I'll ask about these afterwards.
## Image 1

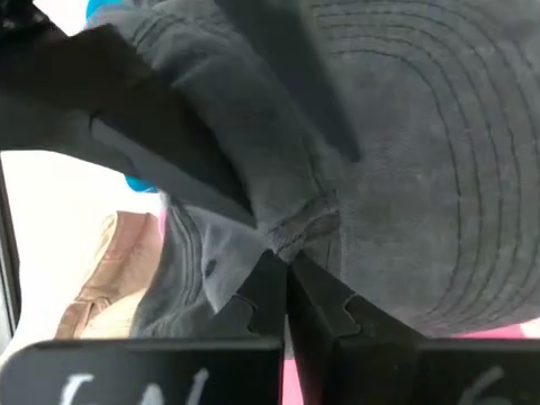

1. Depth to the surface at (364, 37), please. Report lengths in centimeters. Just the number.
10.7
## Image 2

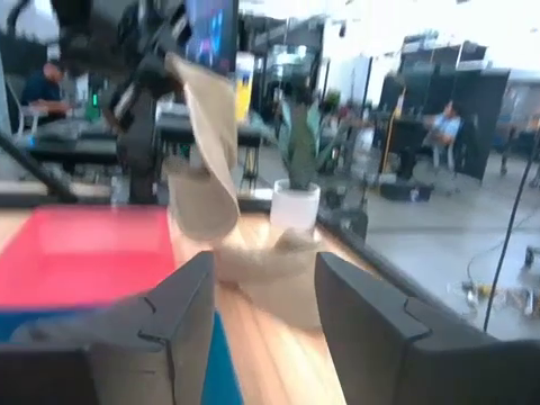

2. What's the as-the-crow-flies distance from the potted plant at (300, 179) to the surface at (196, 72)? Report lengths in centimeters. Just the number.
36.3
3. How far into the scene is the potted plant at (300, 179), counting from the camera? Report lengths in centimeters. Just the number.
73.1
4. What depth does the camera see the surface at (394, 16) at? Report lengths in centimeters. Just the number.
481.4
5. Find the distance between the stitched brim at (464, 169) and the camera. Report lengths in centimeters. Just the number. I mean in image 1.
10.8
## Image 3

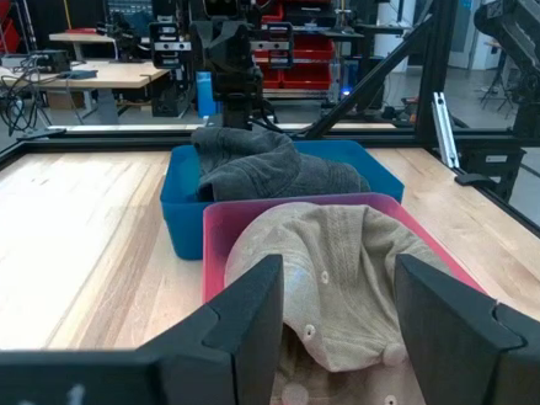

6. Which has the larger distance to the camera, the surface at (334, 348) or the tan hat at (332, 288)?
tan hat at (332, 288)
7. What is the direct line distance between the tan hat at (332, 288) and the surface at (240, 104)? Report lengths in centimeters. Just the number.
49.8
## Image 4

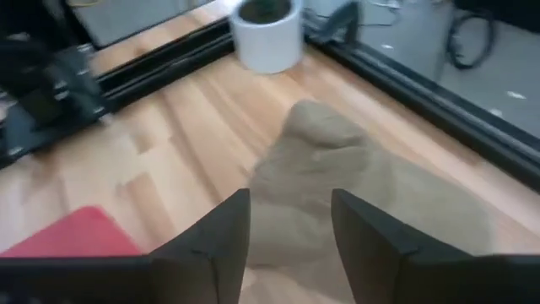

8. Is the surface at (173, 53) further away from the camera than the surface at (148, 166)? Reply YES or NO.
YES
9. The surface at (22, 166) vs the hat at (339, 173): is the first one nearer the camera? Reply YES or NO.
NO
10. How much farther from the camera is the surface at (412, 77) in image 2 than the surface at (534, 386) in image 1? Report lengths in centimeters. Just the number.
494.1
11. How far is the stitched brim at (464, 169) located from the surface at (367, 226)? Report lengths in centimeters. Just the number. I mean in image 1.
3.3
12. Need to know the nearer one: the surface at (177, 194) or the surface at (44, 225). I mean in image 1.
surface at (177, 194)
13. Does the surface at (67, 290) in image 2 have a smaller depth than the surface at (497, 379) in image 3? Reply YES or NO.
NO
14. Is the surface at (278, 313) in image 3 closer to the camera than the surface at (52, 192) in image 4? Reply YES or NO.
YES
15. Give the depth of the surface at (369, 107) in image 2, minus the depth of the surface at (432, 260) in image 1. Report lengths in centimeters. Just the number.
501.2
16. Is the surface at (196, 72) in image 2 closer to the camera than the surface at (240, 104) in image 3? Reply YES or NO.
YES
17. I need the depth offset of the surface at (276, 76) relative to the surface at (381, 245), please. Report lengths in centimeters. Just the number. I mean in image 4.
32.6
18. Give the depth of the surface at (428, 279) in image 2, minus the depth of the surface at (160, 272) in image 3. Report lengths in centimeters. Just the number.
228.5
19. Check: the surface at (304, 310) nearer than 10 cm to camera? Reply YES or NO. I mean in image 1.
YES
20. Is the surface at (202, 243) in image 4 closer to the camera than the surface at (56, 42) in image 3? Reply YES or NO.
YES
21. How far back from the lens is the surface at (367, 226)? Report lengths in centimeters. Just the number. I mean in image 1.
10.7
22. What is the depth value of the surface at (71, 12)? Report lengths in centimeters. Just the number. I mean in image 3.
457.8
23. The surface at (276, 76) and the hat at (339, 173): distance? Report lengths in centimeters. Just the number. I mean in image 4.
20.8
